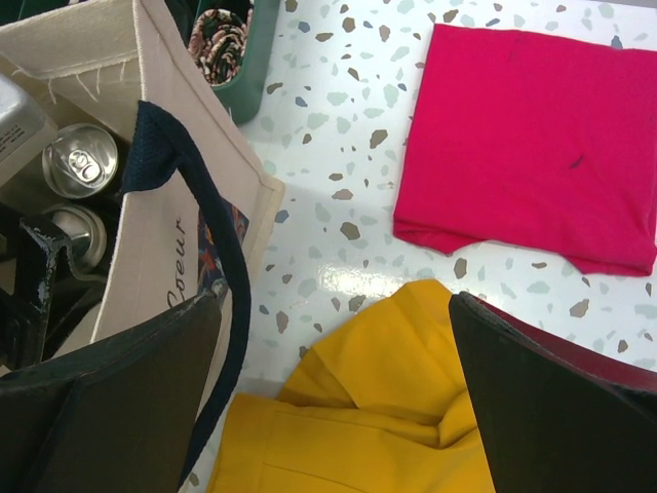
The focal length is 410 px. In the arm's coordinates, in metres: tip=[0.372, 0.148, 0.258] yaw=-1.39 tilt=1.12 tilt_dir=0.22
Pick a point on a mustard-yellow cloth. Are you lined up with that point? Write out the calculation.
Mustard-yellow cloth: pixel (373, 416)
Where the gripper would land if lowered vertically: (352, 330)
Error right in the image ≈ 0.018 m
Error up in the image ≈ -0.070 m
Image right, in the arm's axes = (cos(yaw), sin(yaw)) = (cos(-1.39), sin(-1.39)) = (0.180, -0.984)
Image up, in the arm's axes = (-sin(yaw), cos(yaw)) = (0.984, 0.180)
Move = error right × image right + error up × image up = 0.018 × (0.180, -0.984) + (-0.070) × (0.984, 0.180) = (-0.066, -0.030) m
Target = tip + move = (0.372, 0.148) + (-0.066, -0.030) = (0.306, 0.118) m
Length of the move = √((-0.066)² + (-0.030)²) = 0.072 m
Lined up (within 0.02 m)? 0.072 ≥ 0.02, so no
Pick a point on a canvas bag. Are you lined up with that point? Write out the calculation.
Canvas bag: pixel (94, 57)
Where the gripper would land if lowered vertically: (352, 330)
Error right in the image ≈ -0.112 m
Error up in the image ≈ 0.115 m
Image right, in the arm's axes = (cos(yaw), sin(yaw)) = (cos(-1.39), sin(-1.39)) = (0.180, -0.984)
Image up, in the arm's axes = (-sin(yaw), cos(yaw)) = (0.984, 0.180)
Move = error right × image right + error up × image up = -0.112 × (0.180, -0.984) + 0.115 × (0.984, 0.180) = (0.093, 0.131) m
Target = tip + move = (0.372, 0.148) + (0.093, 0.131) = (0.465, 0.279) m
Length of the move = √(0.093² + 0.131²) = 0.161 m
Lined up (within 0.02 m)? 0.161 ≥ 0.02, so no
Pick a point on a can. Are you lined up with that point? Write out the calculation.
Can: pixel (80, 161)
Where the gripper would land if lowered vertically: (352, 330)
Error right in the image ≈ -0.179 m
Error up in the image ≈ 0.106 m
Image right, in the arm's axes = (cos(yaw), sin(yaw)) = (cos(-1.39), sin(-1.39)) = (0.180, -0.984)
Image up, in the arm's axes = (-sin(yaw), cos(yaw)) = (0.984, 0.180)
Move = error right × image right + error up × image up = -0.179 × (0.180, -0.984) + 0.106 × (0.984, 0.180) = (0.072, 0.195) m
Target = tip + move = (0.372, 0.148) + (0.072, 0.195) = (0.444, 0.343) m
Length of the move = √(0.072² + 0.195²) = 0.208 m
Lined up (within 0.02 m)? 0.208 ≥ 0.02, so no
